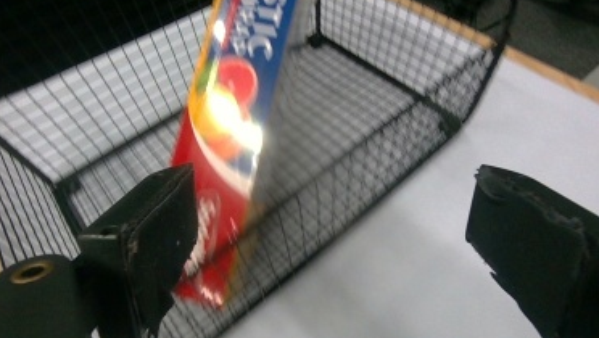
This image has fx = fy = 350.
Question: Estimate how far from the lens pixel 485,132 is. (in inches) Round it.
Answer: Depth: 12 in.

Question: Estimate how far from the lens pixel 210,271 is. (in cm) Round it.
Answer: 17 cm or so.

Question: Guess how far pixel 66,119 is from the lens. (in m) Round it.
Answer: Around 0.35 m.

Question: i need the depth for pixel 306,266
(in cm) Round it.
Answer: 25 cm.

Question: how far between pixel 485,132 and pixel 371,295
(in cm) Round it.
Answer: That's roughly 18 cm.

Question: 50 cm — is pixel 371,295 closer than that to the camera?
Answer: yes

